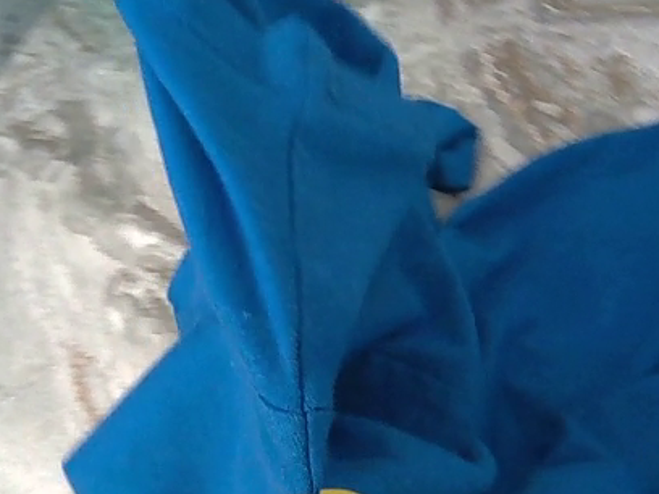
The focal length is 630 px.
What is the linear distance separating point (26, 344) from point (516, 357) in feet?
1.143

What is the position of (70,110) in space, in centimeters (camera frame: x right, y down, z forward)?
(-22.9, -12.0, 55.6)

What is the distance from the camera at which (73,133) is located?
1.773ft

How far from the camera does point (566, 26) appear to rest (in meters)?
0.399

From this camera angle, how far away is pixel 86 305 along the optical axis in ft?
1.468

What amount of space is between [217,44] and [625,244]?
0.784ft

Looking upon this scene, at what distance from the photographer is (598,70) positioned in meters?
0.377

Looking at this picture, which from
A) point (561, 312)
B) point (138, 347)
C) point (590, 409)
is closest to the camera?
point (590, 409)

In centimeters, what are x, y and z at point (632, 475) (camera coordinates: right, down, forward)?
(12.6, 9.5, 26.0)

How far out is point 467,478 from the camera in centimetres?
20.5

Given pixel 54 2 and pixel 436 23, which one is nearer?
pixel 436 23

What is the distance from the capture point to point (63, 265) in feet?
1.558

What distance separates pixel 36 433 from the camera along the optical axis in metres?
0.413

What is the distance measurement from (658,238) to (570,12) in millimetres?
170

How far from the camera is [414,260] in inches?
9.25

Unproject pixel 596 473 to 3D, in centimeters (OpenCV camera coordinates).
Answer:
(11.2, 9.5, 26.0)

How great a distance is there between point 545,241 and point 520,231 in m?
0.013

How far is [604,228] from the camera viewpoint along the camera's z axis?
0.321 metres

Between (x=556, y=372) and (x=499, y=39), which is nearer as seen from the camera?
(x=556, y=372)

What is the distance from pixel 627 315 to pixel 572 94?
0.147m

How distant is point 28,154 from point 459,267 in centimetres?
41.4

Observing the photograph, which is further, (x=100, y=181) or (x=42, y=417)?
(x=100, y=181)

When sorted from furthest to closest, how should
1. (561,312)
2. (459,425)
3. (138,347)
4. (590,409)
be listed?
(138,347) → (561,312) → (590,409) → (459,425)
